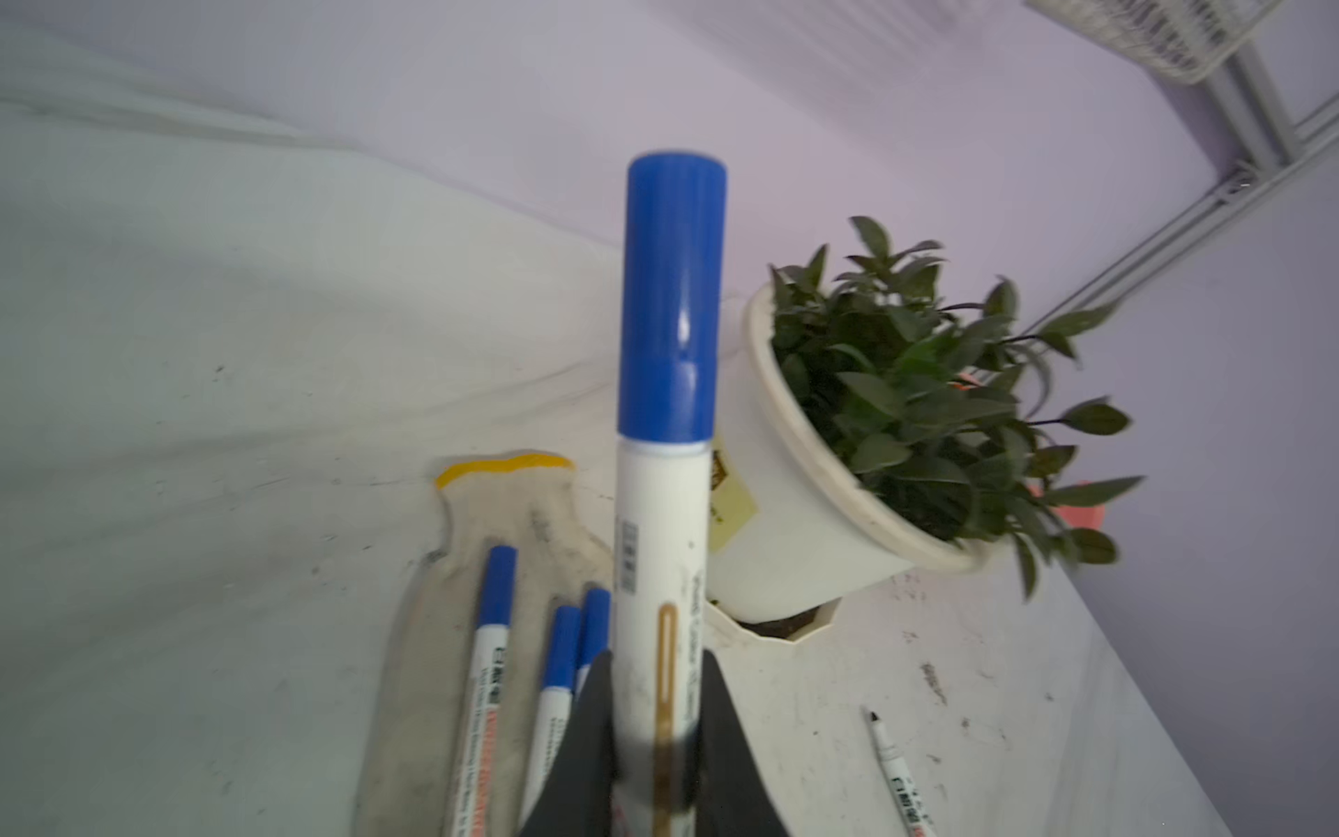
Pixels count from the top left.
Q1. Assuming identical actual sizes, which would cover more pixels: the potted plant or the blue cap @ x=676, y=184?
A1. The blue cap.

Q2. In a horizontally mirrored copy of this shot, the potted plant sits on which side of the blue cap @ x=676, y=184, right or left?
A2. Left.

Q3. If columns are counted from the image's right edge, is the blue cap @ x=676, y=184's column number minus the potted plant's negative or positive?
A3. Positive.

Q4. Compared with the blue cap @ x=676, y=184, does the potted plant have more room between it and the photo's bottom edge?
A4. No.

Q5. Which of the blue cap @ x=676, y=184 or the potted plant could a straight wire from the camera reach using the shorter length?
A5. The blue cap.

